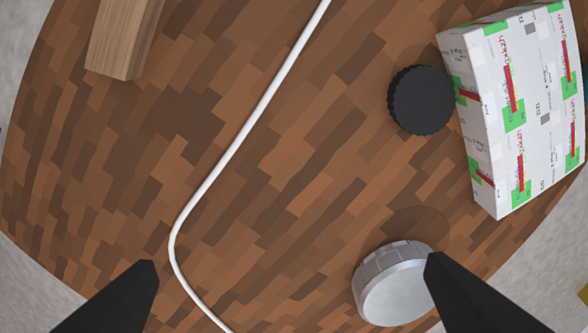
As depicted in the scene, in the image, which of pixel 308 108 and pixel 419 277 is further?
pixel 419 277

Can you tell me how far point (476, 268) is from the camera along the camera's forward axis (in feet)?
0.90

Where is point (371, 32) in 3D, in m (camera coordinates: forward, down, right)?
(0.185, -0.090, 0.052)

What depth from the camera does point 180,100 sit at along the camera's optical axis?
7.71 inches

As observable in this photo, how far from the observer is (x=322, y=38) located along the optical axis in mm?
186

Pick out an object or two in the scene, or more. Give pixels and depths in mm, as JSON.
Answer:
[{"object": "block", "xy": [123, 37], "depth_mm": 153}, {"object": "box", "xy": [518, 100], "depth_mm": 168}, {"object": "cap", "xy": [421, 99], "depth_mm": 191}, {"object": "can", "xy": [393, 284], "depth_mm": 224}]

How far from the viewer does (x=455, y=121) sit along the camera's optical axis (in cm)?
21.2

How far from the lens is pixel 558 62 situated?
0.16 meters

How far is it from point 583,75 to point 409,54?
189 millimetres

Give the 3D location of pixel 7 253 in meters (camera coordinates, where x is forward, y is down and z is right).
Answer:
(1.231, 0.540, -1.775)

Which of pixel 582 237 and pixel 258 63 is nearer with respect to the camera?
pixel 258 63

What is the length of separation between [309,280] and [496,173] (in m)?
0.18

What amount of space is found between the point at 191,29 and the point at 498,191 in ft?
0.81

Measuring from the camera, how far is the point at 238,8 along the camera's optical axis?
6.91 inches

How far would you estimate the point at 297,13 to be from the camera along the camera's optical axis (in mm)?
179

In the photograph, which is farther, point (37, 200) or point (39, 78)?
point (37, 200)

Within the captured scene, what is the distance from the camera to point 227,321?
28.0 centimetres

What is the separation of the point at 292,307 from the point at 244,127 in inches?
7.17
